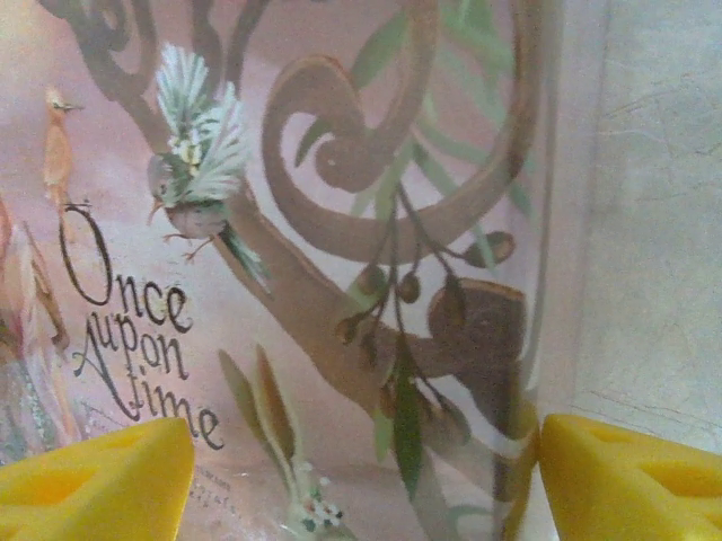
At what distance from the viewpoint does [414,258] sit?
6.2 cm

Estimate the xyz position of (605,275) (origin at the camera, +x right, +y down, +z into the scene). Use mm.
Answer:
(70, 1, 124)

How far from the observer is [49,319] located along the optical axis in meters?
0.14

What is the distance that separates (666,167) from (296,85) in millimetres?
98

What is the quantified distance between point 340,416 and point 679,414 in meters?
0.10

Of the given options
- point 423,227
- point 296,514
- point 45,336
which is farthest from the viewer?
point 45,336

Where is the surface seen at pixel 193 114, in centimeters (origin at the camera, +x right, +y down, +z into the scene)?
(-2.9, -2.8, 7.8)

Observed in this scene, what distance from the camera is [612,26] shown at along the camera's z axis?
4.31 inches

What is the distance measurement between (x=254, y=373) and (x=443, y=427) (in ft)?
0.13

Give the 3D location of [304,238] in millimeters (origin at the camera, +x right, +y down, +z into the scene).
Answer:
(-8, -5, 71)

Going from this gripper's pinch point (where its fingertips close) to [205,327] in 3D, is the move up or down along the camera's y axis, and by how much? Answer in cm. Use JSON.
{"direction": "up", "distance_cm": 2.4}

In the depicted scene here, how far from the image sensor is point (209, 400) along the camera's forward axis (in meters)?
0.10

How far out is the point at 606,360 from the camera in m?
0.13

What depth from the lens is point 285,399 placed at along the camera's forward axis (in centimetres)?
8.3

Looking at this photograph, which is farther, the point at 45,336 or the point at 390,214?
the point at 45,336

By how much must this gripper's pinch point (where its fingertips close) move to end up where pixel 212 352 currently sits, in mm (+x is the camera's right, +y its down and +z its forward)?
(-32, -18, 0)

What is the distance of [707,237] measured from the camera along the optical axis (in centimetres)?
11.0

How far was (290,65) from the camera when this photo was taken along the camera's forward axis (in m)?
0.06

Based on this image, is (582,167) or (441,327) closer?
(441,327)

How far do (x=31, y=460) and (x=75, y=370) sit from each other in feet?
0.25

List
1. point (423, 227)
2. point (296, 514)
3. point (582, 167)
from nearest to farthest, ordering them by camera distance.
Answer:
point (423, 227) < point (296, 514) < point (582, 167)

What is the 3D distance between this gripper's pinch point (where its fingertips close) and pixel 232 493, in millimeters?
36

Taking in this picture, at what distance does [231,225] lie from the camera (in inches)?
3.13

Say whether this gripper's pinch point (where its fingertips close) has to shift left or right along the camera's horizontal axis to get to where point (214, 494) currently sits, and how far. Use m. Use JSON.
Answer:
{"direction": "left", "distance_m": 0.036}

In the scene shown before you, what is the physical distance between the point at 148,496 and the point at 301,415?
1.17 inches

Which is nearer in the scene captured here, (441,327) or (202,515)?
(441,327)
